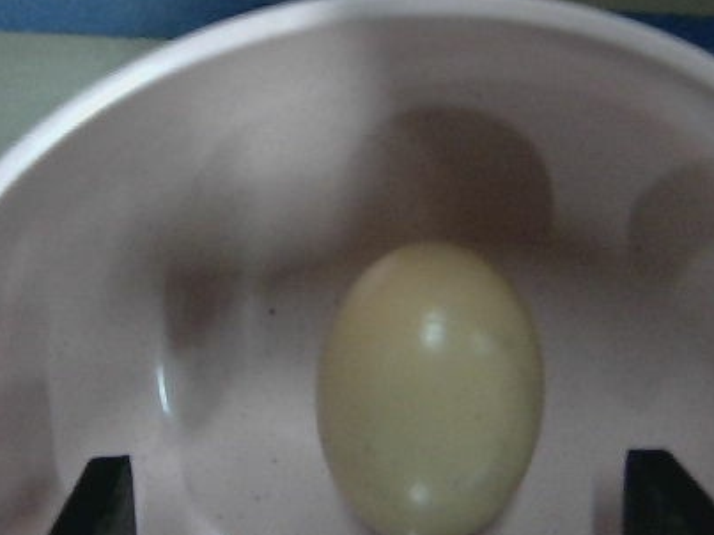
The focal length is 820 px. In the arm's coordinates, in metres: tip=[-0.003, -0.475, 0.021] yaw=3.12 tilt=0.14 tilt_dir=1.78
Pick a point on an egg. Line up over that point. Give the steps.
Egg: at (429, 392)
Spot straight below the gripper: (372, 475)
Error right in the picture ≈ 0.008 m
Error up in the picture ≈ 0.024 m
Picture right, in the arm's axes = (cos(yaw), sin(yaw)) = (cos(3.12), sin(3.12)) = (-1.000, 0.022)
Picture up, in the arm's axes = (-sin(yaw), cos(yaw)) = (-0.022, -1.000)
Move = error right × picture right + error up × picture up = 0.008 × (-1.000, 0.022) + 0.024 × (-0.022, -1.000) = (-0.009, -0.024) m
New position = tip + move = (-0.003, -0.475) + (-0.009, -0.024) = (-0.012, -0.499) m
Length of the move = √((-0.009)² + (-0.024)²) = 0.026 m
Lined up before the move (within 0.02 m)? 0.026 ≥ 0.02, so no
